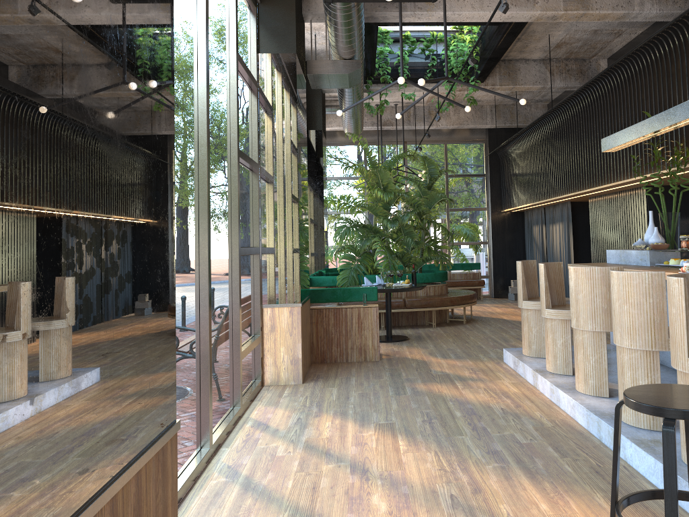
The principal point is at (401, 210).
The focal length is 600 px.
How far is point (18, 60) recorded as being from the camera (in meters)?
1.08

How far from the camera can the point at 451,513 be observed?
2932 mm

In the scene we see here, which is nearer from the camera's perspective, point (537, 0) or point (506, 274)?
point (537, 0)

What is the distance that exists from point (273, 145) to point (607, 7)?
166 inches

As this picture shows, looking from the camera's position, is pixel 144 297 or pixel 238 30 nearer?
pixel 144 297

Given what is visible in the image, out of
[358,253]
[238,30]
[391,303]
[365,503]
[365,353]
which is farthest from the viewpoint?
[358,253]

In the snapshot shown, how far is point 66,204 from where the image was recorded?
1247 mm

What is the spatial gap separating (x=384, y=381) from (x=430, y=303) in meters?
3.60

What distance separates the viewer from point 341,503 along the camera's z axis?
3091 millimetres

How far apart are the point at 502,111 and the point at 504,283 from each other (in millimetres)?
4000

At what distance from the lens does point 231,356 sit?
4.74 meters

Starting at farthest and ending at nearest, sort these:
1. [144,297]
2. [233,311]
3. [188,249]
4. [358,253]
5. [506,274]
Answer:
[506,274] → [358,253] → [233,311] → [188,249] → [144,297]

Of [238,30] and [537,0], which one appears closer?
[238,30]

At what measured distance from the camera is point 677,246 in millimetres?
5956

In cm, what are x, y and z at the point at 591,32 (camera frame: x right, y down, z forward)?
(287, -270, 905)

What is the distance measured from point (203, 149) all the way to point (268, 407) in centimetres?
232

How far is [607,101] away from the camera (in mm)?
8109

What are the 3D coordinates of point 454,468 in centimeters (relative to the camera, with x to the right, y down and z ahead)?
(32, 152, 353)

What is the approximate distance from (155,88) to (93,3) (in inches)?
16.8

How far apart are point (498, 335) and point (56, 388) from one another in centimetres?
769

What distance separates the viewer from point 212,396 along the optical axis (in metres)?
4.13

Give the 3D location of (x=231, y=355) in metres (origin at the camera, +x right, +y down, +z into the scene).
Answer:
(-1.34, 1.14, 4.72)

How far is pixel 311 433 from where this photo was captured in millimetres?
4254
